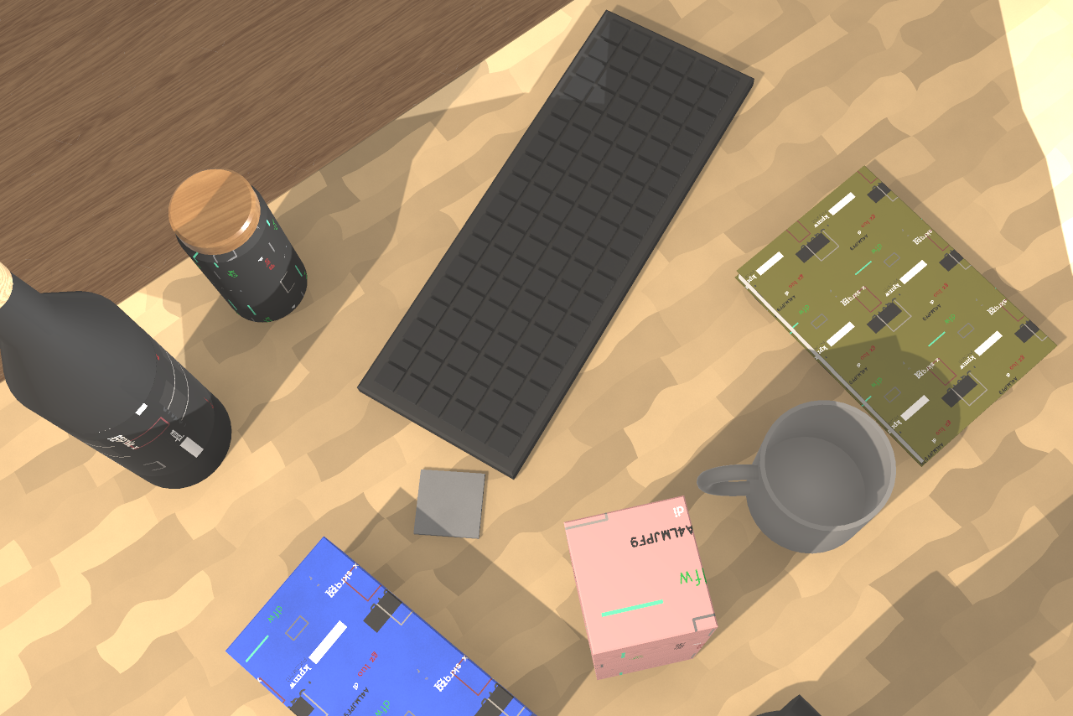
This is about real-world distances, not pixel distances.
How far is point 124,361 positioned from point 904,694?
52.6cm

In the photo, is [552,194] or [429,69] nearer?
[552,194]

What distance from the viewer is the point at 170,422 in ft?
2.456

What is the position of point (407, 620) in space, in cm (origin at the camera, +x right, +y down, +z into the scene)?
(-8.0, 16.3, 74.3)

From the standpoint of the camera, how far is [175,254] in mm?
1681

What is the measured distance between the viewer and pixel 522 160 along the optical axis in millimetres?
892

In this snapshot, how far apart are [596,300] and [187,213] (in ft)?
0.938

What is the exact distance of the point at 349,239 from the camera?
89.8 centimetres

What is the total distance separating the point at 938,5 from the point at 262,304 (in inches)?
22.41

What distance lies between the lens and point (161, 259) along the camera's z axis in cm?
168.0

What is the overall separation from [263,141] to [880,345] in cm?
114.3

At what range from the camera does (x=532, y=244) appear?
870 millimetres

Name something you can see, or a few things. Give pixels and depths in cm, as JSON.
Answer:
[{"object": "mug", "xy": [813, 476], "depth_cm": 81.6}, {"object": "box", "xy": [640, 587], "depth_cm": 60.8}]

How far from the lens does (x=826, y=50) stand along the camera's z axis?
927 mm

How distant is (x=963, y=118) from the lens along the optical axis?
0.901 m

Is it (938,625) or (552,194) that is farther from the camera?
(552,194)

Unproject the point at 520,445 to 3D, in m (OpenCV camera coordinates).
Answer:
(-0.011, 0.061, 0.825)

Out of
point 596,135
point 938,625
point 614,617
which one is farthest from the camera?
point 596,135
